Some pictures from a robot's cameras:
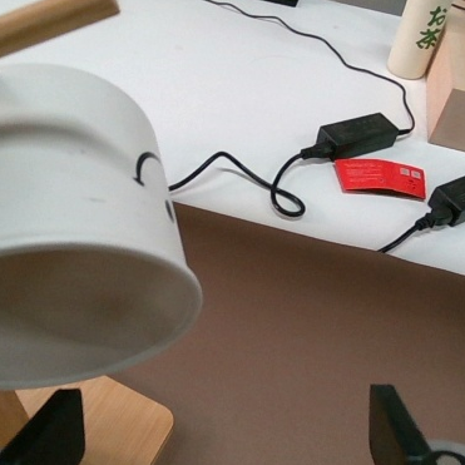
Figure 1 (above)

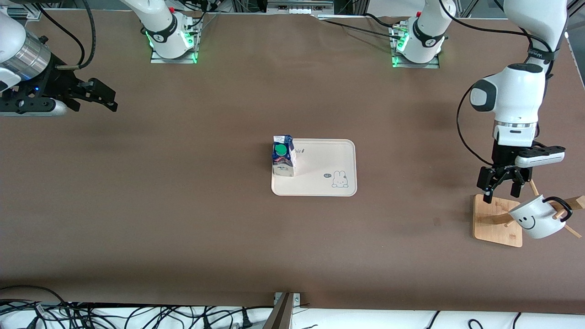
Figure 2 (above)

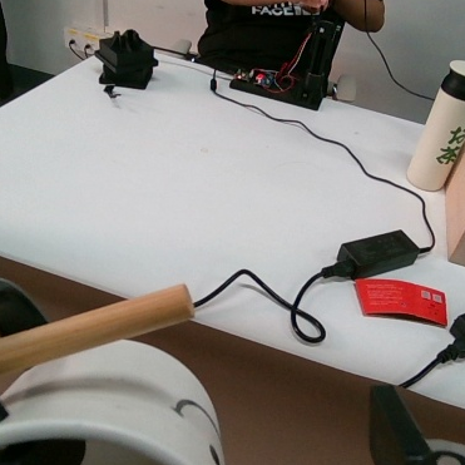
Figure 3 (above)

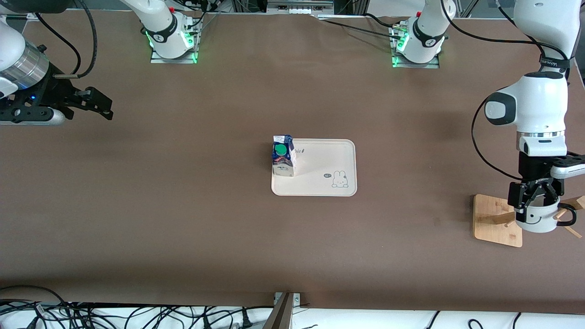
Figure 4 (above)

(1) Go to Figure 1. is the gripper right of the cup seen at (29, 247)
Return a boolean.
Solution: true
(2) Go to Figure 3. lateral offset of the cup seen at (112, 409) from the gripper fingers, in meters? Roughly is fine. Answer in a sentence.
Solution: The horizontal offset in the image from the tool tip to the cup seen at (112, 409) is 0.03 m to the left.
